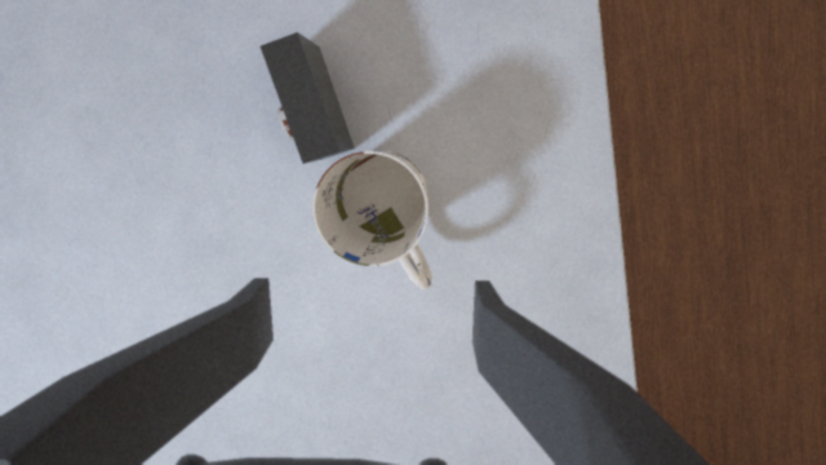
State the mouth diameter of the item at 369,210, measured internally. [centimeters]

About 8 cm.

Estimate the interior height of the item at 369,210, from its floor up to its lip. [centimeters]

About 8 cm.

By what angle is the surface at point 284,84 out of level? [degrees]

About 0 deg.

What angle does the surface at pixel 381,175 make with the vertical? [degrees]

About 90 deg.

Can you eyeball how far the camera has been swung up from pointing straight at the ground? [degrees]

About 12 deg.

